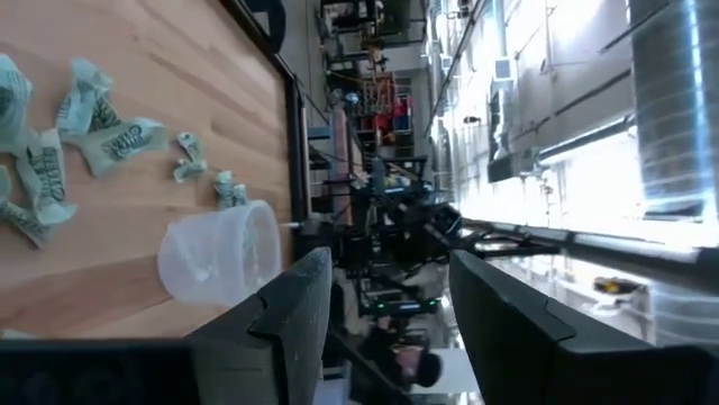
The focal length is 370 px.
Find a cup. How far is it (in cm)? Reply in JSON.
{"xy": [219, 258], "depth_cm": 30.4}
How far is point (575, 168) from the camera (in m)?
3.134
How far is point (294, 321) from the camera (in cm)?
7.3
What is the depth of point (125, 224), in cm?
28.9
